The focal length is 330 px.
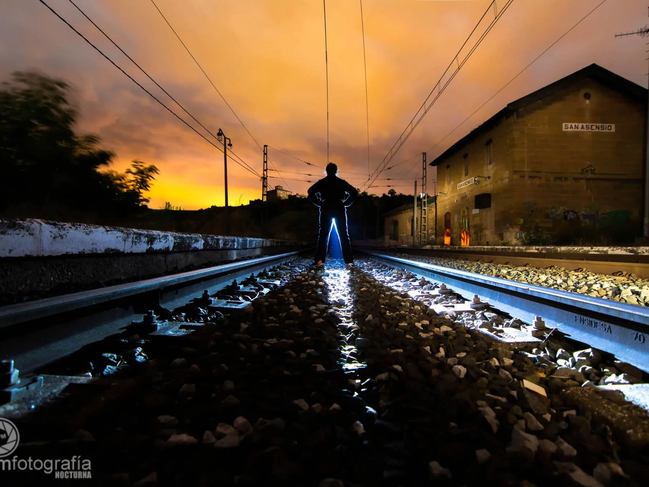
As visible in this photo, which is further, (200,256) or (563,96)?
(563,96)

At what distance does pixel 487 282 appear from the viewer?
4.07m

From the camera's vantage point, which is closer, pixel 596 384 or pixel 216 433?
pixel 216 433

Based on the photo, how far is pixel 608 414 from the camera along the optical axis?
1.36m

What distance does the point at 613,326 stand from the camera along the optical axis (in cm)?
205

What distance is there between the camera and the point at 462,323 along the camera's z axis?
2904 millimetres

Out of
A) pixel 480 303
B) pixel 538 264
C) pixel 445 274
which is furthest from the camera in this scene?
pixel 538 264

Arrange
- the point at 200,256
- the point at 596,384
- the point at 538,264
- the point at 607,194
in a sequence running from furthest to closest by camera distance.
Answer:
the point at 607,194, the point at 538,264, the point at 200,256, the point at 596,384

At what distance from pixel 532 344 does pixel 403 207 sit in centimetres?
4770

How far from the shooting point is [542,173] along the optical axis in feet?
69.8

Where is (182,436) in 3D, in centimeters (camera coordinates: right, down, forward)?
(-51, 70, 121)

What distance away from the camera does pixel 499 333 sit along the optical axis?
248cm

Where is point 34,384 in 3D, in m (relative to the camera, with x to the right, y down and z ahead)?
(-1.22, 0.60, 1.45)

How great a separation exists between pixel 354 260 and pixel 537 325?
9.43 metres

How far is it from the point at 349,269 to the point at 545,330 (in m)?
5.72

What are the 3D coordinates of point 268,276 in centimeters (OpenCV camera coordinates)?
(-105, 63, 634)

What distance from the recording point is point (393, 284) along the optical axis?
5571 mm

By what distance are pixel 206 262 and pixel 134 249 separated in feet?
9.19

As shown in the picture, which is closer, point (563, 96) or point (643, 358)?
point (643, 358)

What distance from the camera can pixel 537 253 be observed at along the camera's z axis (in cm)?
1029

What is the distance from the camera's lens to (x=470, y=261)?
10.5 metres

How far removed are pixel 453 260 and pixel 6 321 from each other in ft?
37.3

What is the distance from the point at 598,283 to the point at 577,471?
5.03 meters
